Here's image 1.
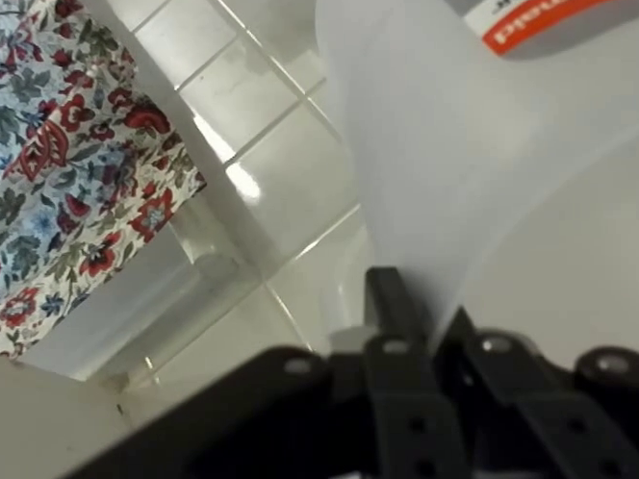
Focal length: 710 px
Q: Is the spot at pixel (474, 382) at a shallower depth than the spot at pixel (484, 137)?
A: Yes.
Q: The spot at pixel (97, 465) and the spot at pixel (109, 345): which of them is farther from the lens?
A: The spot at pixel (109, 345).
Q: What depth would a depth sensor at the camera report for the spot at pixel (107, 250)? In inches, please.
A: Around 21.4 inches.
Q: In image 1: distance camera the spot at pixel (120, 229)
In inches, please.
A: Around 21.5 inches.
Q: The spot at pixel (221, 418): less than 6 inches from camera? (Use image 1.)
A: Yes.
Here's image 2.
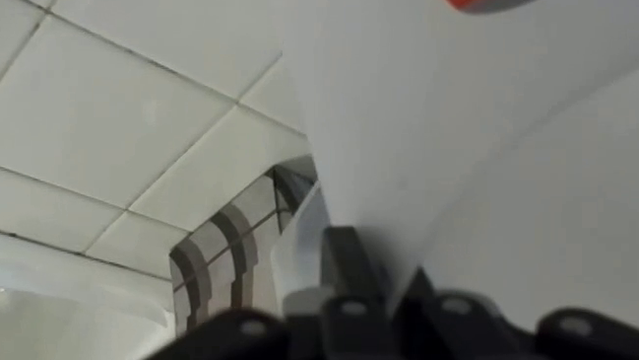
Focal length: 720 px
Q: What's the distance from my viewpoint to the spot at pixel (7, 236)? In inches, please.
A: Around 16.8 inches.
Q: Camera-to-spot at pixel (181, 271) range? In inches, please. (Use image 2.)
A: Around 18.4 inches.
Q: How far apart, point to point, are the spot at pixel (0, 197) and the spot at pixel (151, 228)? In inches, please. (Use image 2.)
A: Around 3.8 inches.
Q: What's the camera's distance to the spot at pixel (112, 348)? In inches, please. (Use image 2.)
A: Around 24.5 inches.
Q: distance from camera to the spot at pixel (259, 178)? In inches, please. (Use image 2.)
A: Around 17.1 inches.
